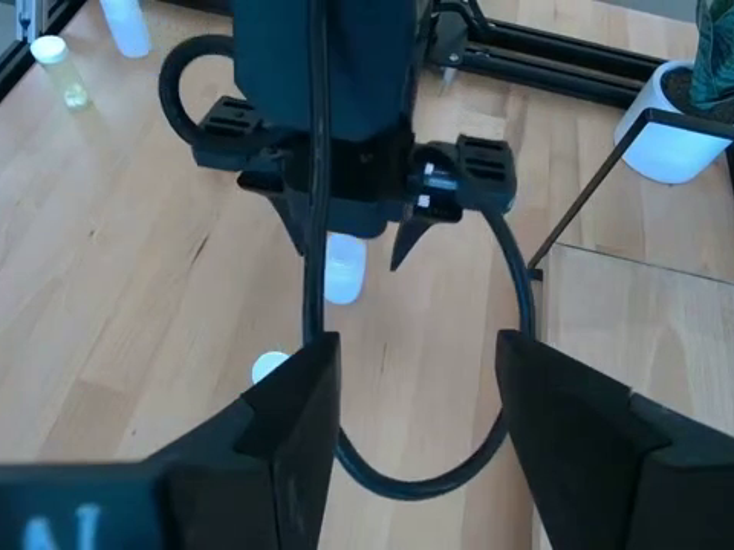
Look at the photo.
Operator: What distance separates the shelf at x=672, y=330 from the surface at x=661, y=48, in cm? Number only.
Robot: 43.0
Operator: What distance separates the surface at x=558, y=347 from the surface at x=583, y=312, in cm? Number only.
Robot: 3.7
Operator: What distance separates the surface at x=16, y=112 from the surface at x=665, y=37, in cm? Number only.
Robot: 74.0
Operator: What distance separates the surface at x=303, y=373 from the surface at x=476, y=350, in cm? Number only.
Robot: 32.2
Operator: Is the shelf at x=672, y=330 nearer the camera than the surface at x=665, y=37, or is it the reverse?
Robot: shelf at x=672, y=330
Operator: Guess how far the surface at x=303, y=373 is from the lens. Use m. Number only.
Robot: 0.081
